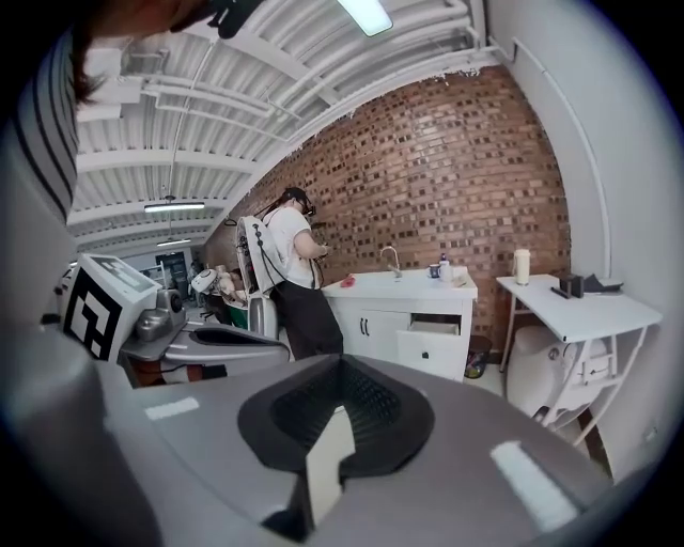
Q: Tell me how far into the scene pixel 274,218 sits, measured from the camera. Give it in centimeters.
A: Roughly 86.0 cm from the viewpoint.
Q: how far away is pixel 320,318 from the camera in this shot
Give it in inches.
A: About 37.4 in from the camera.
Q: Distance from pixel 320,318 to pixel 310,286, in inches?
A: 8.1 in or so.
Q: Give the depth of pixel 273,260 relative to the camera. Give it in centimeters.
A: Looks like 82.9 cm.
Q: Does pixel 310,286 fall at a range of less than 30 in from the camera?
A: no
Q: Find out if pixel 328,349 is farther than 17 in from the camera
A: yes
